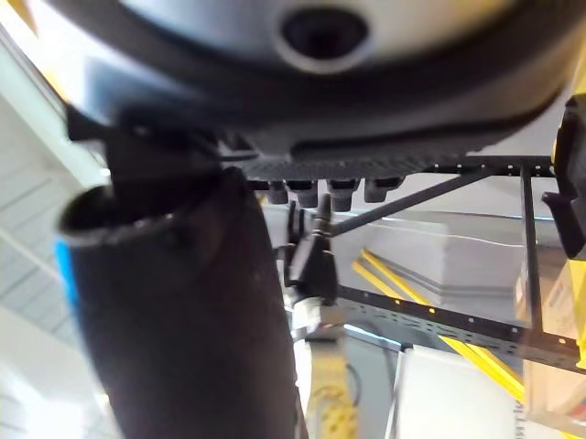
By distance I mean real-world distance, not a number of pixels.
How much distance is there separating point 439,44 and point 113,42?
1.98 inches

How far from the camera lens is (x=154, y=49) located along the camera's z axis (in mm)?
43

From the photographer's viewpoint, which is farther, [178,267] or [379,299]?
[379,299]

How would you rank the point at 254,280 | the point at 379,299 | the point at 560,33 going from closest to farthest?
the point at 560,33 → the point at 254,280 → the point at 379,299

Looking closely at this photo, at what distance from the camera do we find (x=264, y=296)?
6.8 cm

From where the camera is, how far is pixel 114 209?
0.051 metres

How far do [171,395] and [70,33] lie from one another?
65mm

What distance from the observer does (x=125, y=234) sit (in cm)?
4.8

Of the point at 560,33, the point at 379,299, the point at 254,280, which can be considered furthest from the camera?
the point at 379,299

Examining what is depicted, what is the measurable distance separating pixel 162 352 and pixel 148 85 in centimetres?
4.8

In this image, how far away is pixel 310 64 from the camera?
0.046 meters

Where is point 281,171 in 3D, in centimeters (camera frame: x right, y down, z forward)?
(-0.5, -1.5, 7.8)

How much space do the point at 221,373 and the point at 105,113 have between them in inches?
2.16

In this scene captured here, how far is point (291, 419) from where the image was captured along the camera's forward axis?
3.13 inches

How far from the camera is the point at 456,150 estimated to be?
0.061 meters

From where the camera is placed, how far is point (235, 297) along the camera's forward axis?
2.37 inches

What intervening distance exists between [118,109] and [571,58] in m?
0.081

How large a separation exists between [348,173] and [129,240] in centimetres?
5.6

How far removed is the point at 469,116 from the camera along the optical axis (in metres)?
0.053

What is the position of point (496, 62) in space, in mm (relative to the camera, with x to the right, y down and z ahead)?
(32, -27, 45)

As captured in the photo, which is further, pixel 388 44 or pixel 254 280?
pixel 254 280

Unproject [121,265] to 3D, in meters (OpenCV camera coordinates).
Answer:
(-0.031, 0.007, 0.049)
